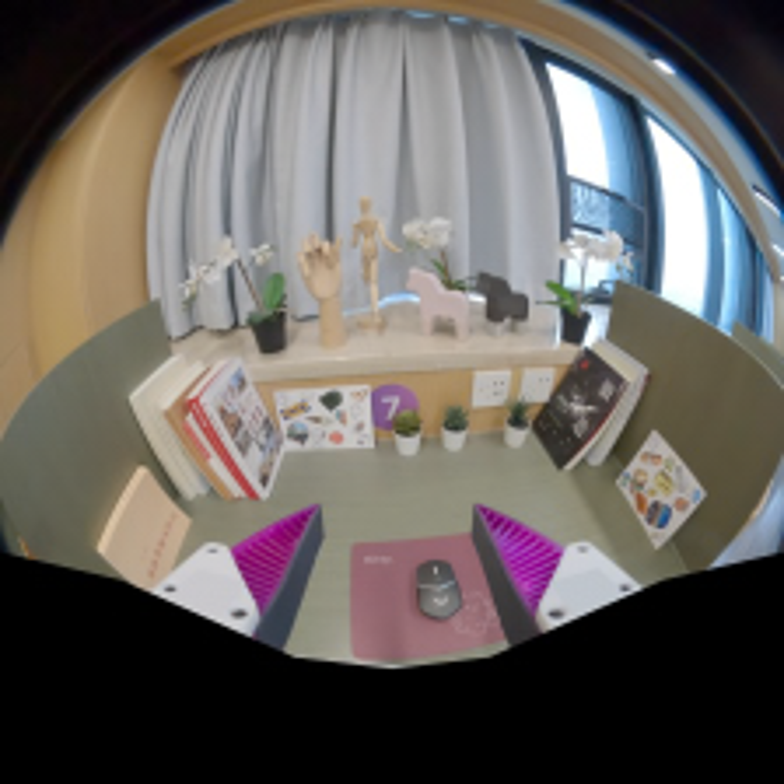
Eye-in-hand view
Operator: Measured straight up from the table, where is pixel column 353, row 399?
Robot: about 5 in
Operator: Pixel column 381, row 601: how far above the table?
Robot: about 0 in
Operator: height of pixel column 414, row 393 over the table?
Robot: about 5 in
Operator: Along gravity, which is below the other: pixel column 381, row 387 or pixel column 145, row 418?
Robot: pixel column 381, row 387
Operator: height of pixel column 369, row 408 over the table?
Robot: about 4 in
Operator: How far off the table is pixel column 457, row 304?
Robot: about 12 in
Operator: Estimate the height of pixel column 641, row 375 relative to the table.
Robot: about 9 in
